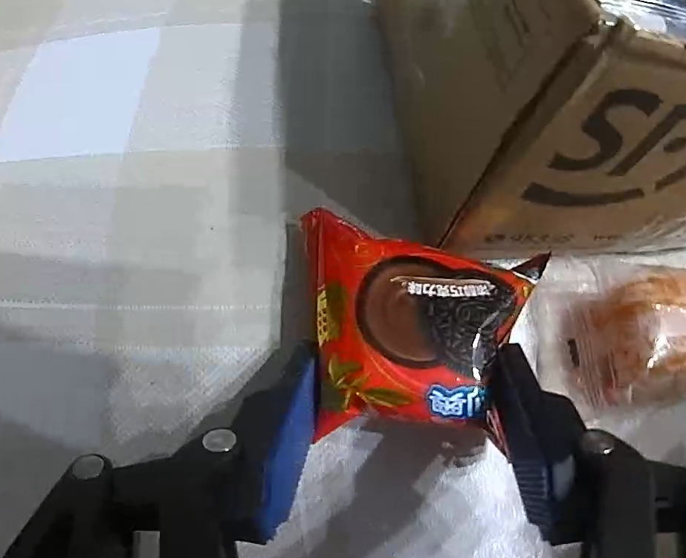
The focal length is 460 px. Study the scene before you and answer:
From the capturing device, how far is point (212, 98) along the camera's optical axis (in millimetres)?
210

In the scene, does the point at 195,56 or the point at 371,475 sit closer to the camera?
the point at 371,475

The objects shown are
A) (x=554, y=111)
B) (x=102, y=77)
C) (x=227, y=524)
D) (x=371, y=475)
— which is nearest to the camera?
(x=227, y=524)

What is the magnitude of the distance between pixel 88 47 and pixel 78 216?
0.121m

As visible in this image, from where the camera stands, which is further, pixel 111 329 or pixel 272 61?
pixel 272 61

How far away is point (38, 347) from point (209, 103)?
0.139 metres

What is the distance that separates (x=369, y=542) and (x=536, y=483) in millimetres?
93

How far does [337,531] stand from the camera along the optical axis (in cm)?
14.4

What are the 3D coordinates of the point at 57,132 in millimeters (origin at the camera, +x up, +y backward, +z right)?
(70, -195, -152)

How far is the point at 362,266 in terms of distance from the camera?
0.126 m

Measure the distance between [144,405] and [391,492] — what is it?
0.094 m

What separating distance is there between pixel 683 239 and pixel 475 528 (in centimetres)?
16.2

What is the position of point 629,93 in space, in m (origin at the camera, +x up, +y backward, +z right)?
(0.041, -0.081, 0.063)

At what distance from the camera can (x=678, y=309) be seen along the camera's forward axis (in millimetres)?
140

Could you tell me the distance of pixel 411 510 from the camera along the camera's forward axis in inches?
5.84

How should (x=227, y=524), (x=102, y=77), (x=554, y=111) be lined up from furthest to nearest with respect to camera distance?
(x=102, y=77) > (x=554, y=111) > (x=227, y=524)

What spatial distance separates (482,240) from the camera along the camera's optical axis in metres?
0.156

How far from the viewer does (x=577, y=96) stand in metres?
0.083

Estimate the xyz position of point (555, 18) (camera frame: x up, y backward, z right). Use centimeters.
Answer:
(5.4, -7.7, 4.3)

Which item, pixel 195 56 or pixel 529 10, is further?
pixel 195 56

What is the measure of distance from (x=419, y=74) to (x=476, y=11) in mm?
60

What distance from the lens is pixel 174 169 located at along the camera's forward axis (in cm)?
19.3

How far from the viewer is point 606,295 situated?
0.173 metres
